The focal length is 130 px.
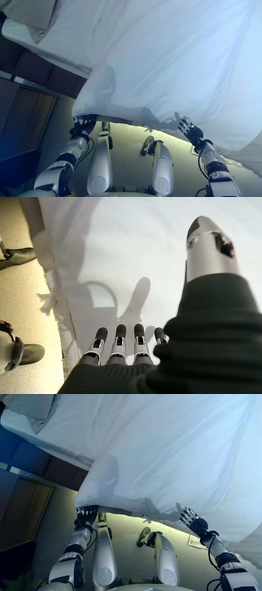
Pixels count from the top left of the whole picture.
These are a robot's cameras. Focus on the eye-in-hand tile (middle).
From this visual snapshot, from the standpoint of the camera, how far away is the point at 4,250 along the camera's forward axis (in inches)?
19.77

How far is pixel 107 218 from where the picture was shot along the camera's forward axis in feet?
0.67

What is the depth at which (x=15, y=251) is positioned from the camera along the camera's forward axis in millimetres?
512
